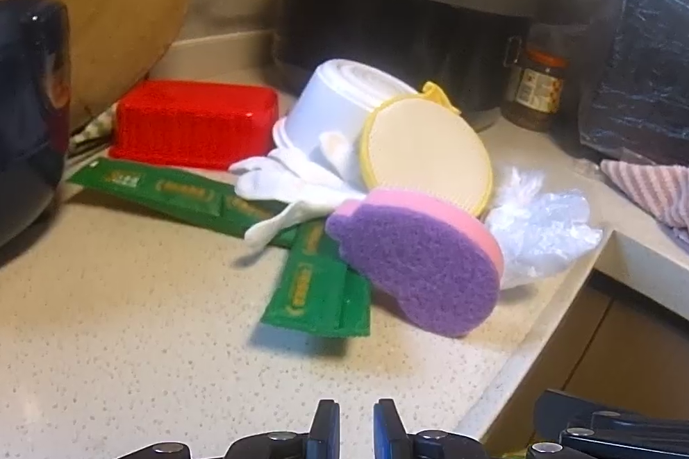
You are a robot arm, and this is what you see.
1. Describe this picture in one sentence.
A kitchen counter holds a pile of items including sponges, a white glove, green packets, a red container and a crumpled clear plastic bag, with gripper fingers visible at the bottom edge.
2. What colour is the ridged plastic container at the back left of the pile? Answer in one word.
Red
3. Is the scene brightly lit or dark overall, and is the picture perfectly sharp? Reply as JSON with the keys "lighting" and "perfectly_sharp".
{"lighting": "bright", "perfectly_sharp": false}
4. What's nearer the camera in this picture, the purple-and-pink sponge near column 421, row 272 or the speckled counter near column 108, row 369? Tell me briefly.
The speckled counter, by the look of it.
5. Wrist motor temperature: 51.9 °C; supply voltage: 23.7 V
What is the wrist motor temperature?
The wrist motor temperature is 51.9 °C.
